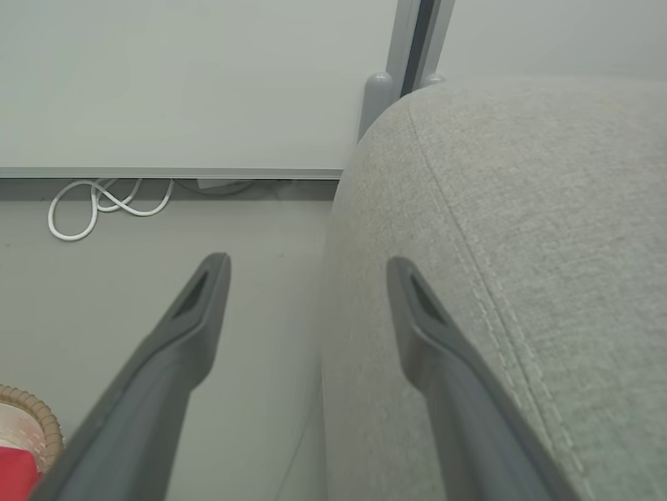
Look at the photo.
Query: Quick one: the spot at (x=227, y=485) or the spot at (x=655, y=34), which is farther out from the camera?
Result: The spot at (x=655, y=34)
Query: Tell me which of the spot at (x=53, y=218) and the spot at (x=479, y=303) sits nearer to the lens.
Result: The spot at (x=479, y=303)
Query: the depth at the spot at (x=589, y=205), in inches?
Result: 6.3 in
